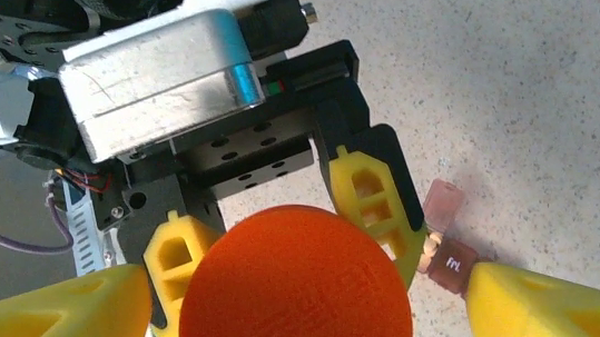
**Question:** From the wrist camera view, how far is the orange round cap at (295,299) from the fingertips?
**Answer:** The gap between the jaw tips and the orange round cap at (295,299) is about 6 millimeters.

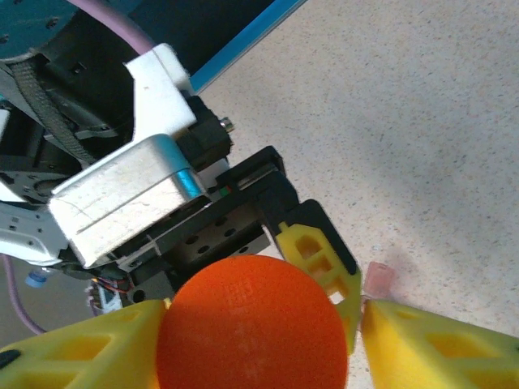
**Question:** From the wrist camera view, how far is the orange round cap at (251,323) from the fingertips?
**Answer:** The gap between the jaw tips and the orange round cap at (251,323) is about 15 millimeters.

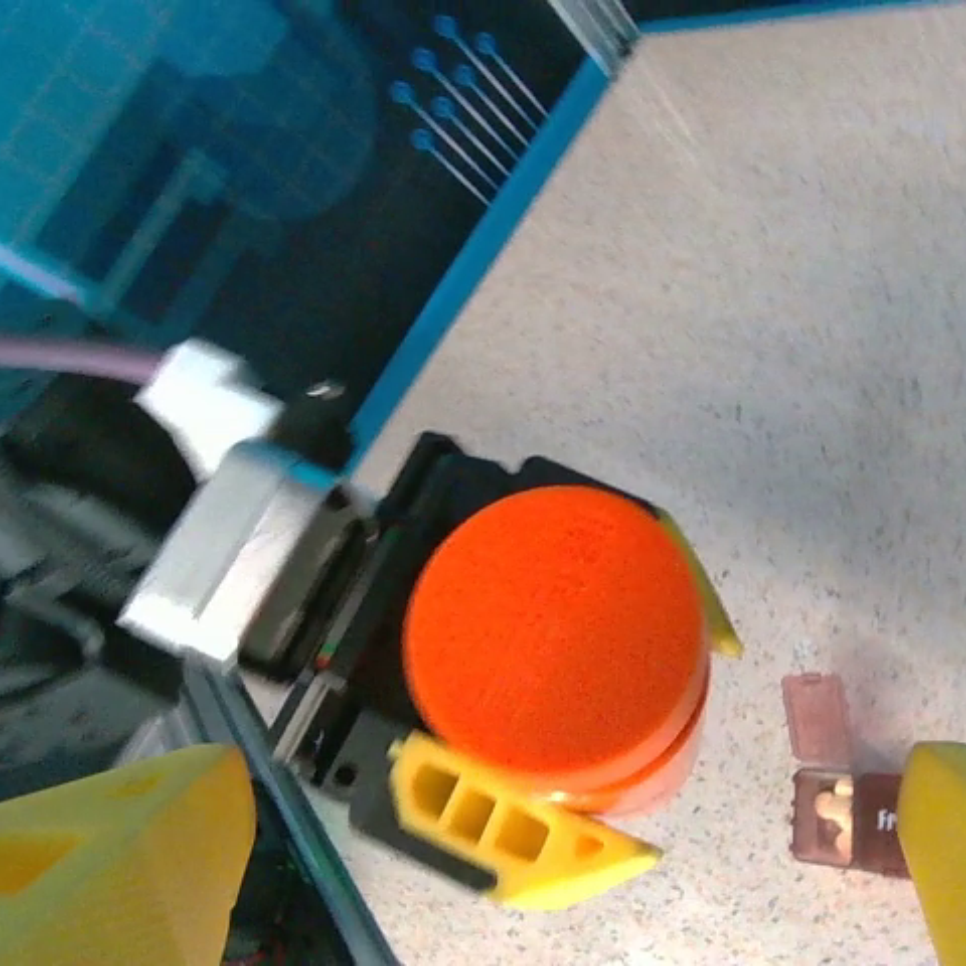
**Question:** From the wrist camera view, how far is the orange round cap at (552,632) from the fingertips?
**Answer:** The gap between the jaw tips and the orange round cap at (552,632) is about 36 millimeters.

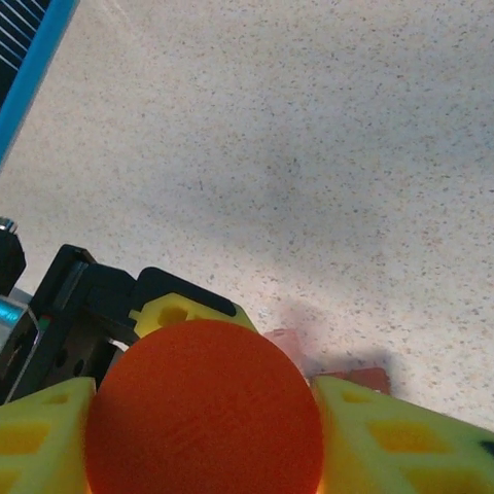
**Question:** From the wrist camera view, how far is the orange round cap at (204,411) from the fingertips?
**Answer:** The gap between the jaw tips and the orange round cap at (204,411) is about 16 millimeters.

